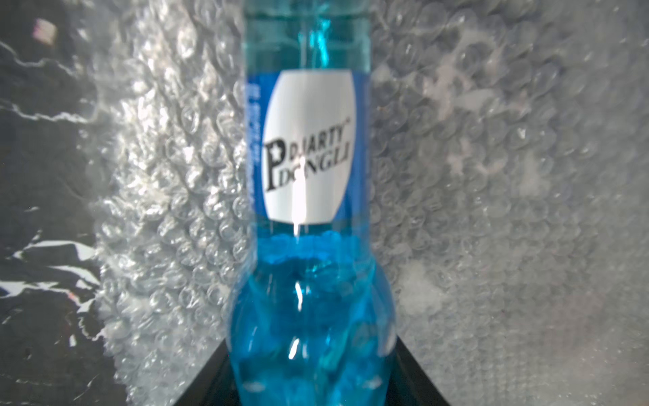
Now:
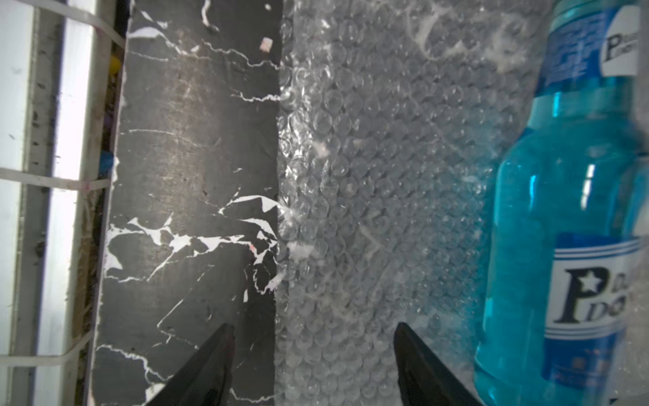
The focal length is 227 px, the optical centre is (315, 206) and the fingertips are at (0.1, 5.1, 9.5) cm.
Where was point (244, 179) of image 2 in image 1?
[45, 222]
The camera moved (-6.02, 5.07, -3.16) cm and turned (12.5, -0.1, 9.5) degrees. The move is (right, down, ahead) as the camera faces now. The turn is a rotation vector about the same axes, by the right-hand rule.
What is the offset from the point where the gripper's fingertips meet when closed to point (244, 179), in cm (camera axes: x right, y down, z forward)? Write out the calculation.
In image 1: (45, 222)
Lens distortion: small
Corrected for the turn = (45, 222) rotated by (-12.5, 0.1, -9.5) degrees = (40, 321)
Shift in x = 40 - 244 = -204 px
Pixels from centre = 40 - 315 = -275 px
Depth = (focal length * move right - pixels from centre * move ahead) / shift = (227 * (-6.02) - (-275) * (-3.16)) / (-204) = (-1366.54 - 869) / (-204) = -2235.54 / (-204) = 11.0 cm
Right of the camera = (x - centre x) * depth / focal length = (244 - 315) * 11.0 / 227 = -3.4 cm
Down from the camera = (y - centre y) * depth / focal length = (179 - 206) * 11.0 / 227 = -1.3 cm
Offset = (right, down, depth) - fingertips = (-3.4, -1.3, 11.0) - (0.1, 5.1, 9.5) = (-3.5, -6.4, 1.5) cm
Is that point where the fingertips would close? no
